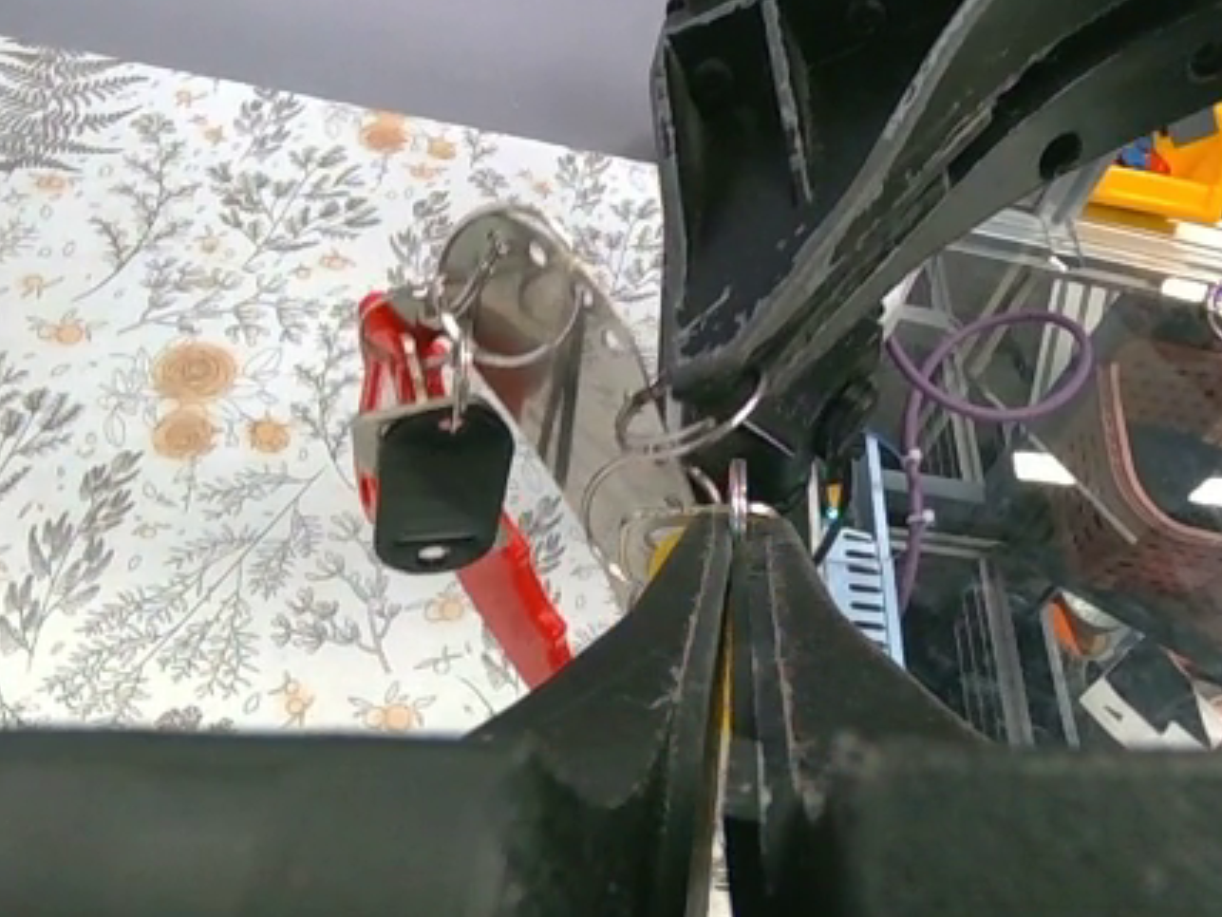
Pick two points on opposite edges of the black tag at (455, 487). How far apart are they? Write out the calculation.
Actual size ≈ 1.9 cm
Opposite edges: (380, 482), (502, 491)
Size in pixels = √((502 - 380)² + (491 - 482)²) = 122 px
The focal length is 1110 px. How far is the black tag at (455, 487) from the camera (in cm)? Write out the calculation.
Distance from the camera = focal length × actual size / size in pixels = 1110 × 1.9 / 122 = 17.3 cm
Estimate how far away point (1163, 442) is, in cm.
73.7
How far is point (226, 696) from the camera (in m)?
0.472
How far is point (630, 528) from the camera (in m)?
0.175
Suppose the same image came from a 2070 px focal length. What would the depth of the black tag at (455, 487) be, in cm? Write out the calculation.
Distance from the camera = focal length × actual size / size in pixels = 2070 × 1.9 / 122 = 32.2 cm
